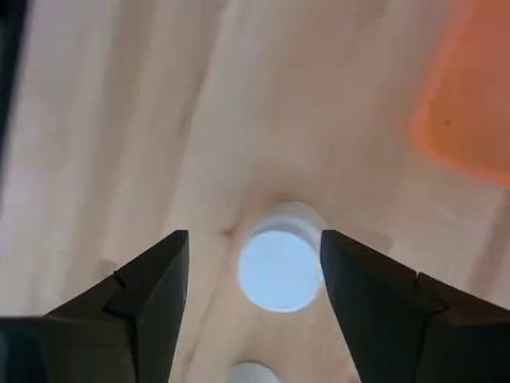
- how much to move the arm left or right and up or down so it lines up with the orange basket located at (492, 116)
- Approximately 12.6 cm to the right and 3.0 cm up.
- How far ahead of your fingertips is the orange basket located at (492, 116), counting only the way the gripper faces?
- Roughly 8.5 cm.
